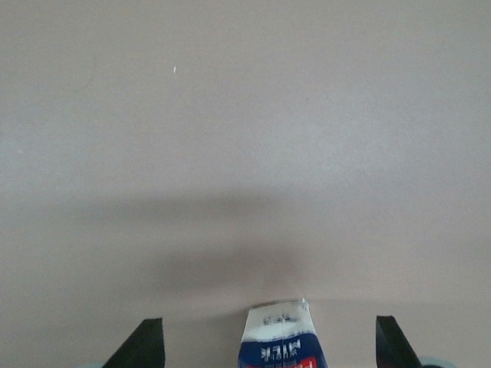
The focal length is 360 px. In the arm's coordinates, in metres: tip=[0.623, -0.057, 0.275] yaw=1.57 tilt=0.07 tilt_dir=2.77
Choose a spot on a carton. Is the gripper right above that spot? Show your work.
Carton: pixel (284, 362)
Going straight down, the gripper lands at: (277, 230)
Offset right in the image ≈ 0.006 m
Offset up in the image ≈ -0.082 m
Image right, in the arm's axes = (cos(yaw), sin(yaw)) = (cos(1.57), sin(1.57)) = (0.001, 1.000)
Image up, in the arm's axes = (-sin(yaw), cos(yaw)) = (-1.000, 0.001)
Move = offset right × image right + offset up × image up = 0.006 × (0.001, 1.000) + (-0.082) × (-1.000, 0.001) = (0.082, 0.006) m
New position = tip + move = (0.623, -0.057) + (0.082, 0.006) = (0.705, -0.051) m
Distance to move = √(0.082² + 0.006²) = 0.082 m
Lined up (within 0.02 m)? 0.082 ≥ 0.02, so no
